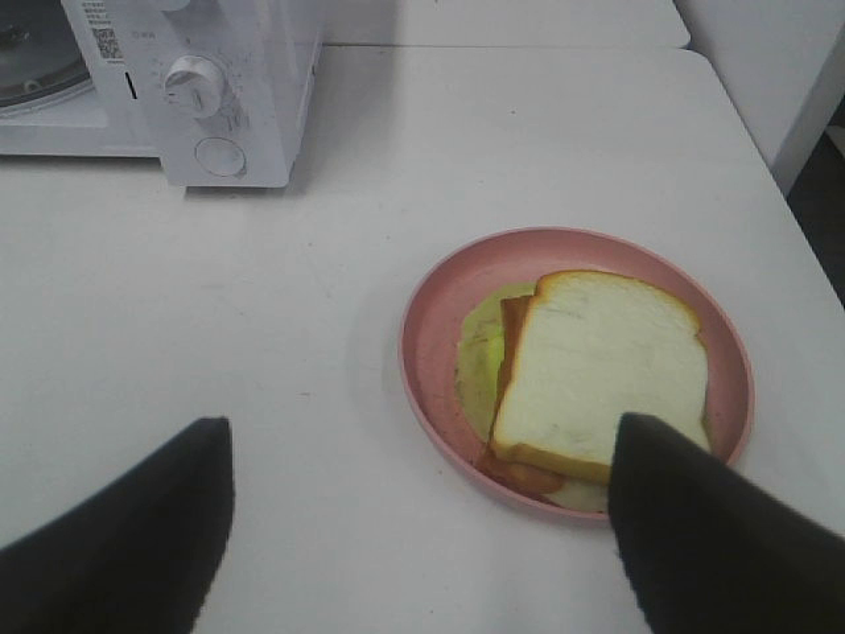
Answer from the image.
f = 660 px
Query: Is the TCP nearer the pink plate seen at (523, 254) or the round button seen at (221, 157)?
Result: The pink plate.
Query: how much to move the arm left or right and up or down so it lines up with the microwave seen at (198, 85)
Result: Left 137 millimetres and up 44 millimetres.
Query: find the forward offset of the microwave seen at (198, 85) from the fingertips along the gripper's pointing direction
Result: 349 millimetres.
